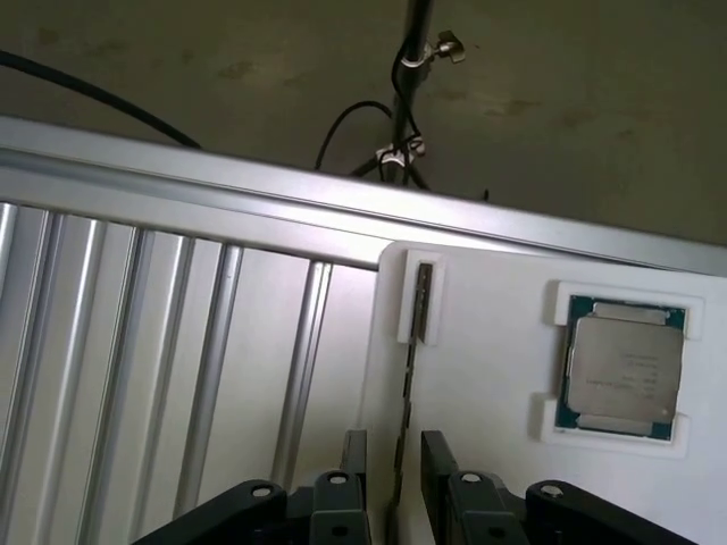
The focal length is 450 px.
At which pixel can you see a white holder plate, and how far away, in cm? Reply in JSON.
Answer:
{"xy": [487, 454], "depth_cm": 18.5}

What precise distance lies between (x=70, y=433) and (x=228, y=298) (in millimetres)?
93

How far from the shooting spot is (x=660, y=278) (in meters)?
0.18

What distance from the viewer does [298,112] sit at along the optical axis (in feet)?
3.54

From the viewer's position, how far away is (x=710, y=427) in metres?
0.18

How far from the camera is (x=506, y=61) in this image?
108.6 cm

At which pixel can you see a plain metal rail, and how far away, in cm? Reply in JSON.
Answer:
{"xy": [228, 187], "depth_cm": 19.8}

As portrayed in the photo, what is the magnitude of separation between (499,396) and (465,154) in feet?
3.18

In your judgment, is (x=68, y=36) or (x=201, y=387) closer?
(x=201, y=387)

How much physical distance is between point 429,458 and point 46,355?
178 mm

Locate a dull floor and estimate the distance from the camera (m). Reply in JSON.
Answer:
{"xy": [591, 114], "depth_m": 1.078}

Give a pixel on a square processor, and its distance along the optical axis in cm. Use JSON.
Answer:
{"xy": [625, 370], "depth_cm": 17.1}

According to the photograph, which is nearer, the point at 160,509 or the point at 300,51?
the point at 160,509

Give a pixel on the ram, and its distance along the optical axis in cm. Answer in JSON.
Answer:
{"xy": [407, 380], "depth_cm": 16.8}

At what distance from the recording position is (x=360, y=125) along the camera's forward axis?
3.538 ft

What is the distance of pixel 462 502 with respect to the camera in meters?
0.09

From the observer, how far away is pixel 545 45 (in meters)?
1.09

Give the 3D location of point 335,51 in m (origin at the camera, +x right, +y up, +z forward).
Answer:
(-0.066, 0.554, 1.088)

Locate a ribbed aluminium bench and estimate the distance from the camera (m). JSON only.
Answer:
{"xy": [147, 341], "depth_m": 0.198}

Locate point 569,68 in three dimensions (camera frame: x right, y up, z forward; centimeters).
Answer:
(50.7, 51.3, 108.5)

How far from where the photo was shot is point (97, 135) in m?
0.20

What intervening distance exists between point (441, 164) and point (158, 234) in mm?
949

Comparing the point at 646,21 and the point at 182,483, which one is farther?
the point at 646,21
